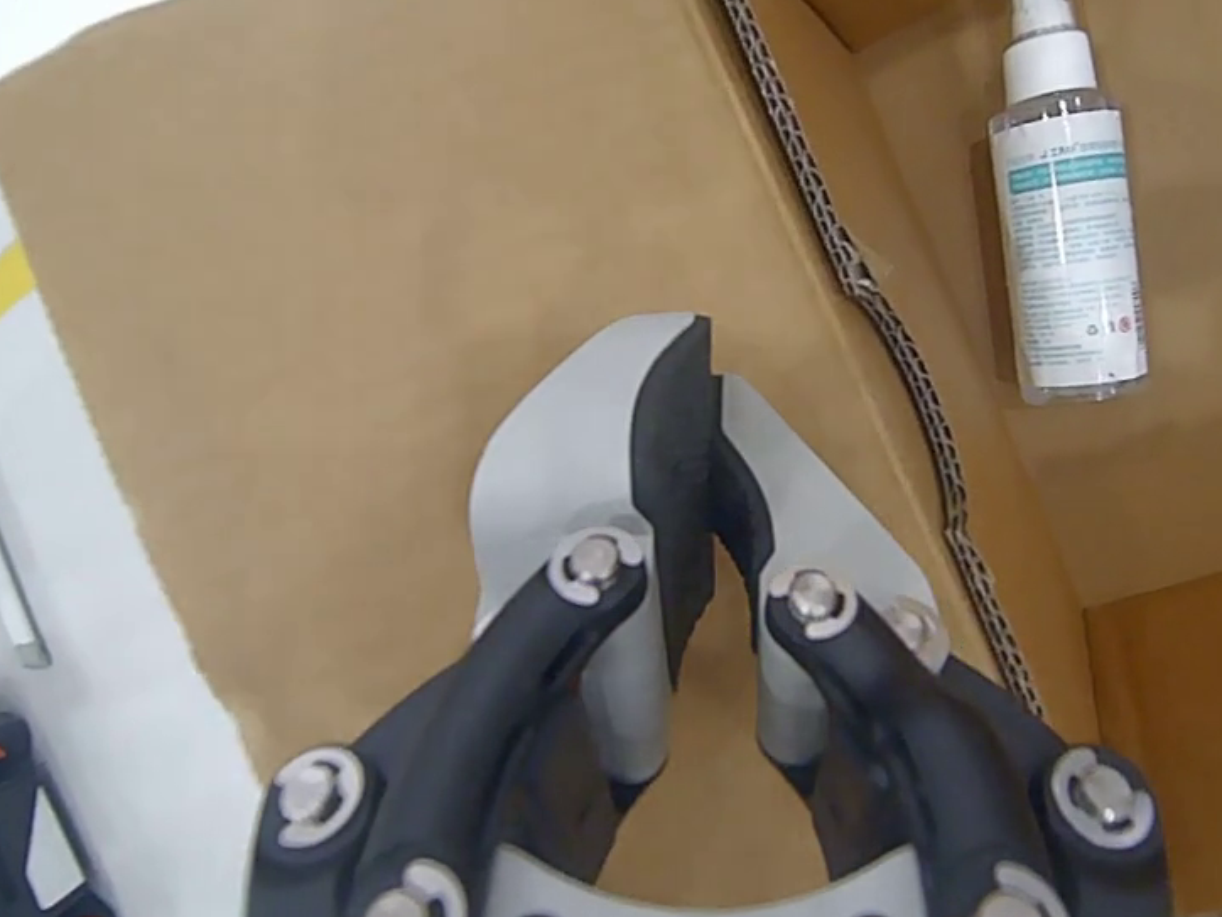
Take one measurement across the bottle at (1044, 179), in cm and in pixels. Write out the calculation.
Physical size ≈ 3.8 cm
Endpoints: (996, 185), (1125, 170)
Size in the image = √((1125 − 996)² + (185 − 170)²) = 130 px
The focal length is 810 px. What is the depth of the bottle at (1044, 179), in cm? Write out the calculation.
Distance = focal length × physical size / size in the image = 810 × 3.8 / 130 = 23.7 cm
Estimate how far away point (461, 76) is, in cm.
15.3
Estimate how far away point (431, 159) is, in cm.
15.4
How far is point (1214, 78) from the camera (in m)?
0.256
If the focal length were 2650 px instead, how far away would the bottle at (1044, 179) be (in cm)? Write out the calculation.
Distance = focal length × physical size / size in the image = 2650 × 3.8 / 130 = 77.5 cm
